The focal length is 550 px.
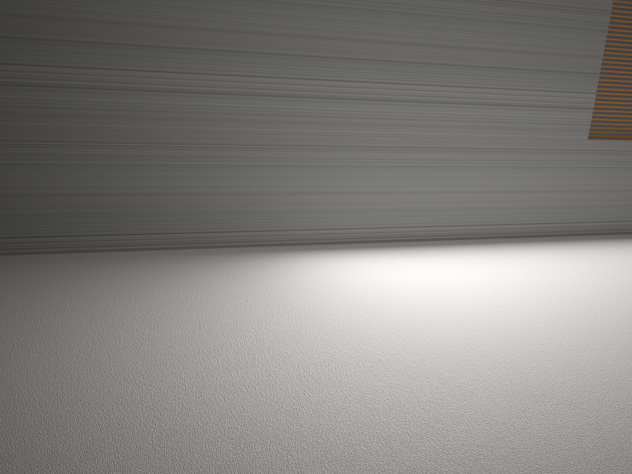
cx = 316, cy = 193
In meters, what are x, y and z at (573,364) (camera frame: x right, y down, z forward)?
(0.99, 0.66, 2.10)

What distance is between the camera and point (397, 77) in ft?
10.2

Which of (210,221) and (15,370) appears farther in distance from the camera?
(210,221)

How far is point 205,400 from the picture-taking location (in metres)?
1.75

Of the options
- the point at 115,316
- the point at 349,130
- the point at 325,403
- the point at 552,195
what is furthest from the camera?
the point at 552,195

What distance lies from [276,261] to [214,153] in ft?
2.21

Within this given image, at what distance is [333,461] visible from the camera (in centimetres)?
152

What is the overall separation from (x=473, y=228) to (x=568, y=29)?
4.40ft

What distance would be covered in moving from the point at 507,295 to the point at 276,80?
1.62 metres

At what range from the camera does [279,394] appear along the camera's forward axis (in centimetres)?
181

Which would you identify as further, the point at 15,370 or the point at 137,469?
the point at 15,370

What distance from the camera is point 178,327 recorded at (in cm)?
220

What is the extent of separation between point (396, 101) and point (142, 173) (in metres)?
1.47

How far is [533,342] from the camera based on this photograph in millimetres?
2253

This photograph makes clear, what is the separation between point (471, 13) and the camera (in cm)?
313

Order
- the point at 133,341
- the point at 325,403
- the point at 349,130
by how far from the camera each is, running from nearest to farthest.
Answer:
the point at 325,403 < the point at 133,341 < the point at 349,130

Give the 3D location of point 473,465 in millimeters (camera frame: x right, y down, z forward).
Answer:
(444, 768, 1541)

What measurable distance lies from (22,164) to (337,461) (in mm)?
2130

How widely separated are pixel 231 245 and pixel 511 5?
2145 mm

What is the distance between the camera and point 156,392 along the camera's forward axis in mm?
1777

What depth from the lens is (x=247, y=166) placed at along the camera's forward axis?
302 cm

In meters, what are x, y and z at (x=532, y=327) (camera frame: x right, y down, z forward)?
(0.95, 0.58, 2.38)

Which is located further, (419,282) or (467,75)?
(467,75)
